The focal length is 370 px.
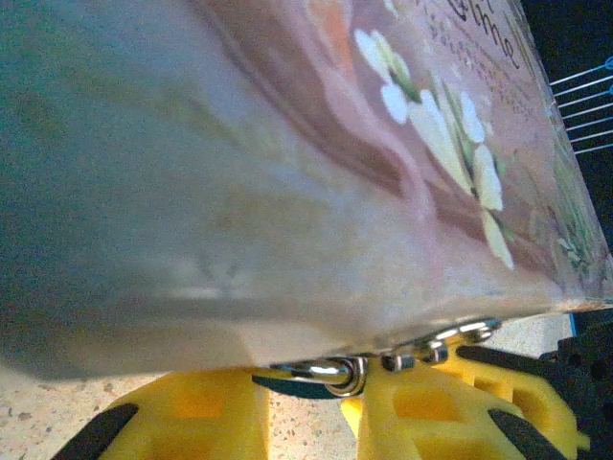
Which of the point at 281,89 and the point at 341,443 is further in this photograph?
the point at 341,443

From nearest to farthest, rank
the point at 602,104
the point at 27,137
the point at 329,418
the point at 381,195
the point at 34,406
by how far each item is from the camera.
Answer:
the point at 27,137
the point at 381,195
the point at 34,406
the point at 329,418
the point at 602,104

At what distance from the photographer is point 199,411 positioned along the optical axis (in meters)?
0.068

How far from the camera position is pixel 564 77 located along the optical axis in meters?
0.550

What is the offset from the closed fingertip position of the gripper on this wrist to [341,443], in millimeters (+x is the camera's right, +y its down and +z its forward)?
(16, 68, 84)

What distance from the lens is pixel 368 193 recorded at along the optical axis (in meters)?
0.050

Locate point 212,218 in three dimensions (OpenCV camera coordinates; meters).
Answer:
(-0.010, -0.001, 0.039)

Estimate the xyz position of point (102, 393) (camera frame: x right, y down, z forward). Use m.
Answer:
(-0.062, 0.050, 0.112)

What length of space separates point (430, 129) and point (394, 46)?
1.6 cm

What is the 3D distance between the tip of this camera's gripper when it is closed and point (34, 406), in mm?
77

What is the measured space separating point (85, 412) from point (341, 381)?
0.280 feet

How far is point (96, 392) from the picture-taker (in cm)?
11.0

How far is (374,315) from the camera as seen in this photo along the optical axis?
0.169ft

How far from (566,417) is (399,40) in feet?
0.367

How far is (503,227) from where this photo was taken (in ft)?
0.253

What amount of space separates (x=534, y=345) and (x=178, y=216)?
1.493 ft

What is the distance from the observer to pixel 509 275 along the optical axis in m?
0.073

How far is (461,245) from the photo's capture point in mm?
63

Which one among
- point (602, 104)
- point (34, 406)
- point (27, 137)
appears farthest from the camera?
point (602, 104)

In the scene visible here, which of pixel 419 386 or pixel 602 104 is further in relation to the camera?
pixel 602 104

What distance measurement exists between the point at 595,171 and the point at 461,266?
24.31 inches

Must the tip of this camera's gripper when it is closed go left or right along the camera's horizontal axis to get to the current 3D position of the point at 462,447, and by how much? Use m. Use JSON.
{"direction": "right", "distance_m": 0.023}

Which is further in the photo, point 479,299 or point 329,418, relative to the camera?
point 329,418

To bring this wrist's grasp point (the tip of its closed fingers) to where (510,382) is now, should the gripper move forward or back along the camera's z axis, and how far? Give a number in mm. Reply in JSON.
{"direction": "forward", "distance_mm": 20}

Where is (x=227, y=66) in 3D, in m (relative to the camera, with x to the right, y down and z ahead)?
(-0.008, -0.017, 0.040)

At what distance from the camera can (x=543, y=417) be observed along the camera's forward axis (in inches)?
4.23

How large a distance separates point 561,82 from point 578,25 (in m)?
0.078
